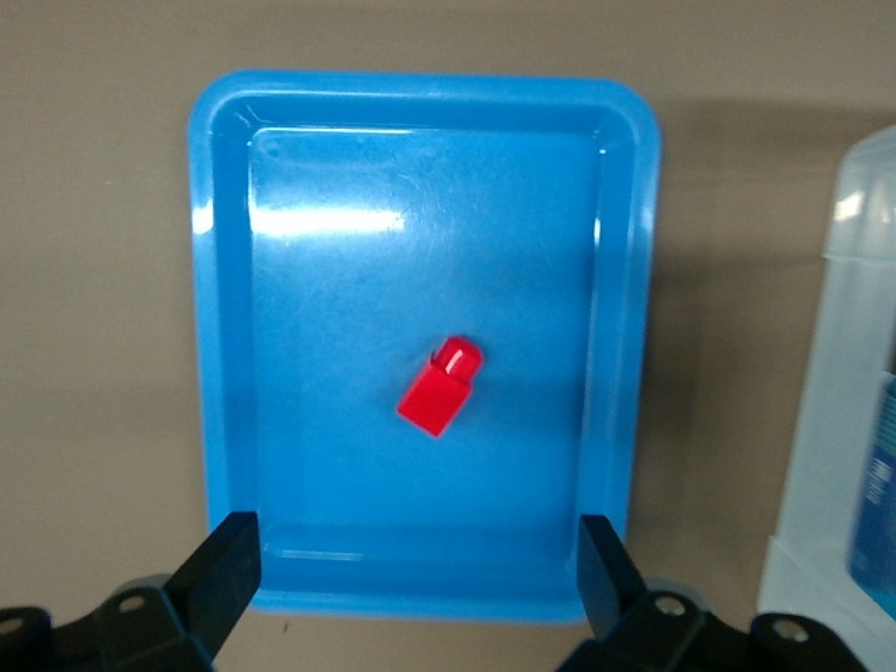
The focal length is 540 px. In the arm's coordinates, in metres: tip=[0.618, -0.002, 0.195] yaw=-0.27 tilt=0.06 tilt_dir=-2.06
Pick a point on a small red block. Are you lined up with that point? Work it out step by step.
Small red block: at (440, 391)
Where the gripper would land: (438, 408)
Offset right in the picture ~ 0.001 m
Offset up in the picture ~ 0.011 m
Picture right, in the arm's axes = (cos(yaw), sin(yaw)) = (cos(-0.27), sin(-0.27)) = (0.964, -0.267)
Picture up, in the arm's axes = (-sin(yaw), cos(yaw)) = (0.267, 0.964)
Move = offset right * picture right + offset up * picture up = 0.001 * (0.964, -0.267) + 0.011 * (0.267, 0.964) = (0.004, 0.010) m
New position = tip + move = (0.618, -0.002) + (0.004, 0.010) = (0.622, 0.008) m
Distance to move = sqrt(0.004**2 + 0.010**2) = 0.011 m
Lined up (within 0.02 m)? 0.011 < 0.02, so yes
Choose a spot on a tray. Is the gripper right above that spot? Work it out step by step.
Tray: at (384, 216)
Where the gripper would land: (438, 408)
Offset right in the picture ~ -0.032 m
Offset up in the picture ~ 0.115 m
Picture right, in the arm's axes = (cos(yaw), sin(yaw)) = (cos(-0.27), sin(-0.27)) = (0.964, -0.267)
Picture up, in the arm's axes = (-sin(yaw), cos(yaw)) = (0.267, 0.964)
Move = offset right * picture right + offset up * picture up = -0.032 * (0.964, -0.267) + 0.115 * (0.267, 0.964) = (0.000, 0.119) m
New position = tip + move = (0.618, -0.002) + (0.000, 0.119) = (0.618, 0.117) m
Distance to move = sqrt(0.000**2 + 0.119**2) = 0.119 m
Lined up (within 0.02 m)? 0.119 >= 0.02, so no
